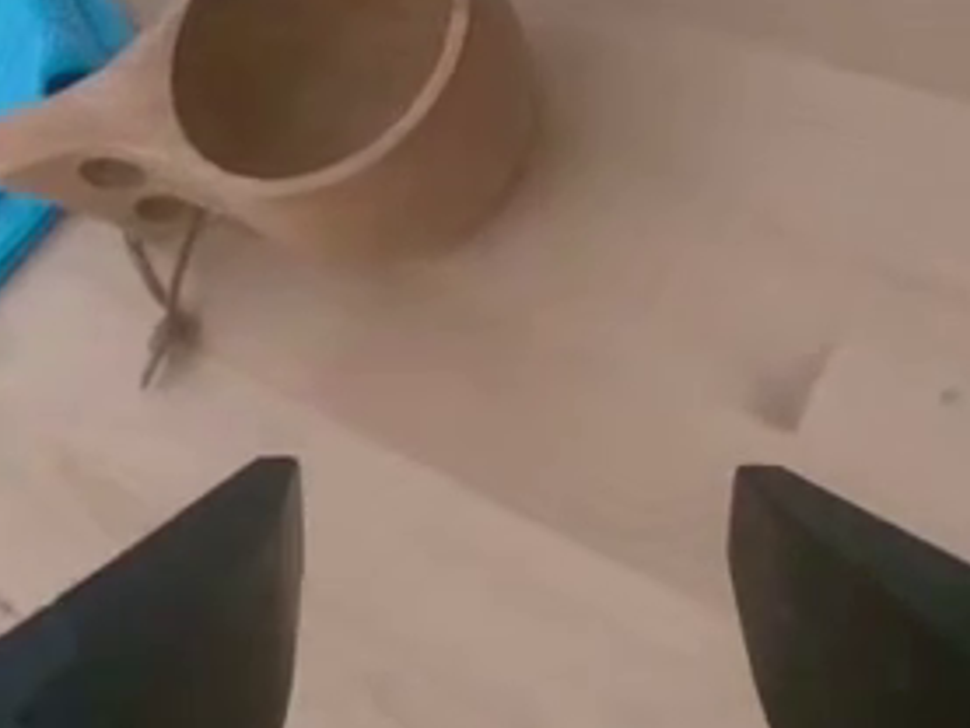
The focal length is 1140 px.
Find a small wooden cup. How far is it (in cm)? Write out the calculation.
Position in the image: (313, 106)
Edges: (183, 1), (372, 257)
Apparent size = √((372 − 183)² + (257 − 1)²) = 318 px
Actual size ≈ 8.6 cm
Depth = focal length × actual size ÷ apparent size = 1140 × 8.6 ÷ 318 = 30.8 cm
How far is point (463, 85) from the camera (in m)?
0.276
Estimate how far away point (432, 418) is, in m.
0.313
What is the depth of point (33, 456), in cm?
36.3
